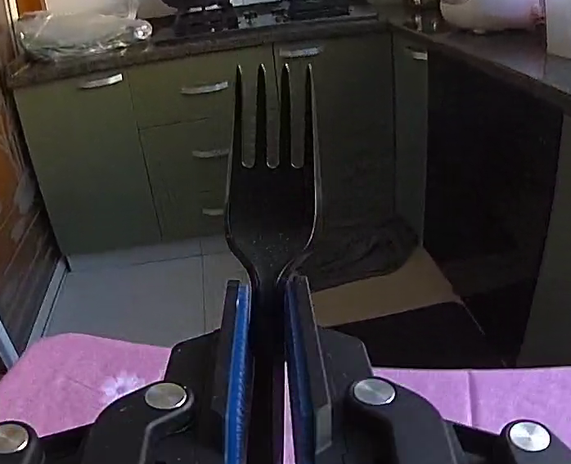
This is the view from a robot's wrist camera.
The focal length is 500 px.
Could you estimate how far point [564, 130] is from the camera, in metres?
0.8
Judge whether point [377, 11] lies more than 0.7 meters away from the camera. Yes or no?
yes
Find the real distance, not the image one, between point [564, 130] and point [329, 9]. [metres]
1.1
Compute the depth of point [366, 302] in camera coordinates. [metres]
1.6
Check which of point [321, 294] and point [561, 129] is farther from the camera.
point [321, 294]
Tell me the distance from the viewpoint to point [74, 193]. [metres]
1.7
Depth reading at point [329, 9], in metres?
1.7
